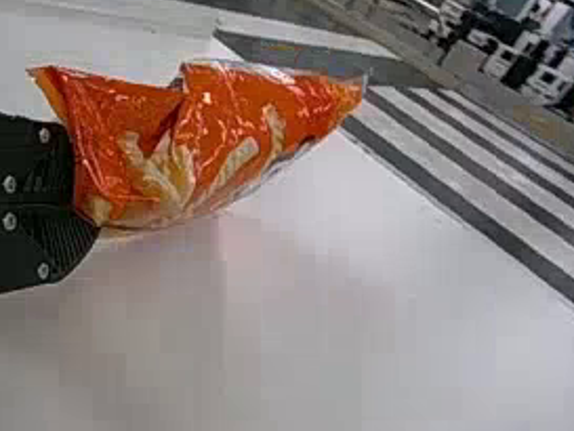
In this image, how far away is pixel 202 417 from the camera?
0.788ft

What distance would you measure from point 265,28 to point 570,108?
266.52 inches

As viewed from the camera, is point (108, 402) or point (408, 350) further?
point (408, 350)

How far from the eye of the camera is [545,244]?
2.991 m

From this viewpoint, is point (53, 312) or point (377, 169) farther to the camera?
point (377, 169)

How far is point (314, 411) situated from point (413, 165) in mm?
2983

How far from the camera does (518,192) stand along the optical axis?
3656 millimetres

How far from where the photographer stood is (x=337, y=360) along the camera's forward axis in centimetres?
31.4

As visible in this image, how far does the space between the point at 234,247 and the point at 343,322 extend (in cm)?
10.0

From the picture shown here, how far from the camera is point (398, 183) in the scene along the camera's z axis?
599 mm

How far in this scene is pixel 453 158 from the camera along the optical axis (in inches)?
142.36

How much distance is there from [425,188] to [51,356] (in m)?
2.826

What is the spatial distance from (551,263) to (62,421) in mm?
3073

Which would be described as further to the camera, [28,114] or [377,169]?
[377,169]

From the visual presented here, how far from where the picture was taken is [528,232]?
304.8cm

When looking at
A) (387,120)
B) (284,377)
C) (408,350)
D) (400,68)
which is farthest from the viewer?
(400,68)

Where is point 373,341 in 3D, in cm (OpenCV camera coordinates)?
(6.2, 9.2, 34.5)

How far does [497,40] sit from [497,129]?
12.982 feet

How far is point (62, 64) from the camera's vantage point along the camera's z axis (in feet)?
1.551

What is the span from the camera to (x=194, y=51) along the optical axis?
2.238 ft

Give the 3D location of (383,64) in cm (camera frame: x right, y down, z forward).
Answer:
(114.1, -181.5, 552.3)

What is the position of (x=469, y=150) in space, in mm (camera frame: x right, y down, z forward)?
(1546, -561, 4035)

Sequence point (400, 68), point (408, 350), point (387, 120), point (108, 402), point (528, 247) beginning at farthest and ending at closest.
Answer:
point (400, 68) > point (387, 120) > point (528, 247) > point (408, 350) > point (108, 402)
